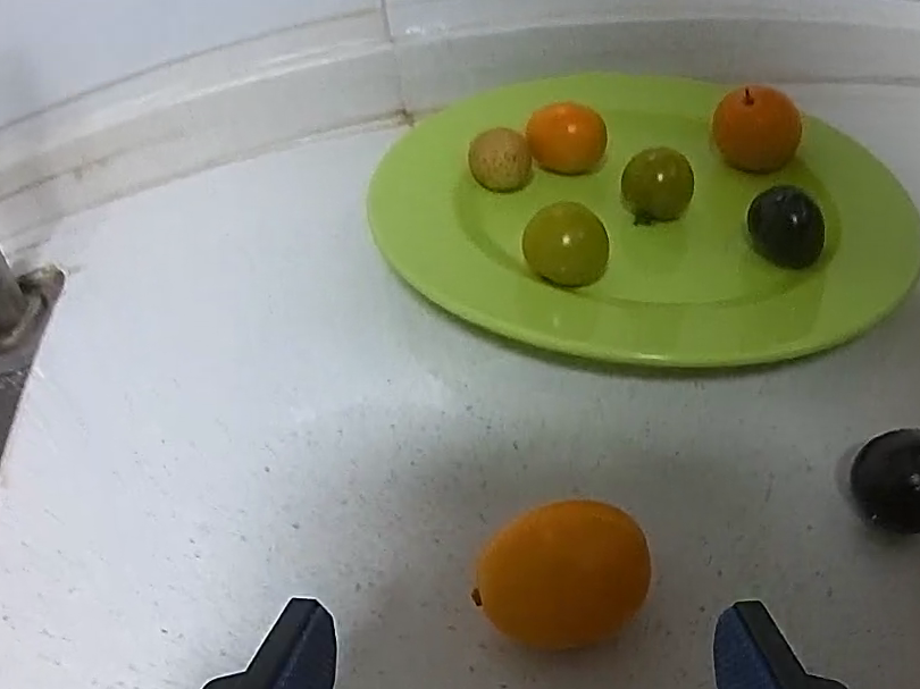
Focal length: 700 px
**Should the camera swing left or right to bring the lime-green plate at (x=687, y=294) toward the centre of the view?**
right

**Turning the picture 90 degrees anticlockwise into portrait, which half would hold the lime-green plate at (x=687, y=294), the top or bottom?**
top

